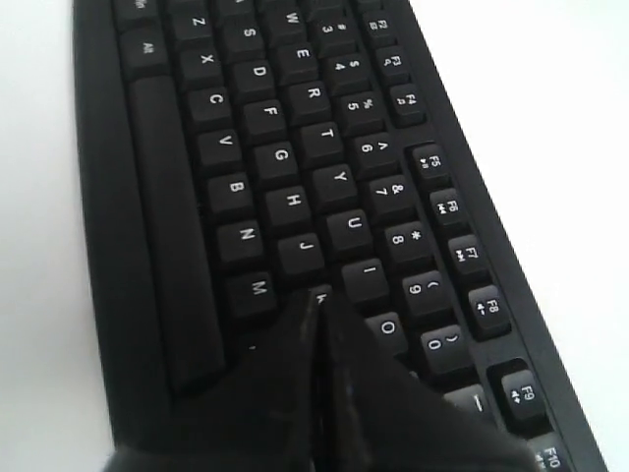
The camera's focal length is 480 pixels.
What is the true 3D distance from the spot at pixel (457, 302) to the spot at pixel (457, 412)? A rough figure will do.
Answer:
105 millimeters
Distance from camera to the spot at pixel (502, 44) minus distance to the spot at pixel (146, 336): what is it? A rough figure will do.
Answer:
81 millimeters
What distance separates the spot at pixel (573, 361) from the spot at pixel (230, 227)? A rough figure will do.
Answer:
138 millimeters
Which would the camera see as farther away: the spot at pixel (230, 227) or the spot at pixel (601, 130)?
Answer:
the spot at pixel (601, 130)
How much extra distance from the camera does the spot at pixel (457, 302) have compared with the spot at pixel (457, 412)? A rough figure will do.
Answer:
101 millimeters
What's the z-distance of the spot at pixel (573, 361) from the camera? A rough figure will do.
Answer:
185 millimeters
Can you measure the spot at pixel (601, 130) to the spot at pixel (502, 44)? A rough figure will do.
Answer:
61 millimeters
